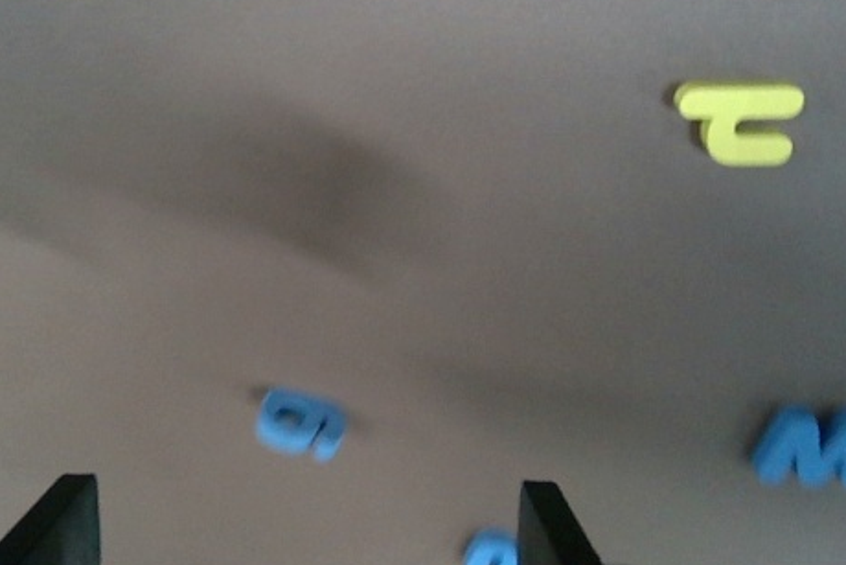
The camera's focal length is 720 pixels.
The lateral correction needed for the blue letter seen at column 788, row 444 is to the right.
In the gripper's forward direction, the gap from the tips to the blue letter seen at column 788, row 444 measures 94 mm.
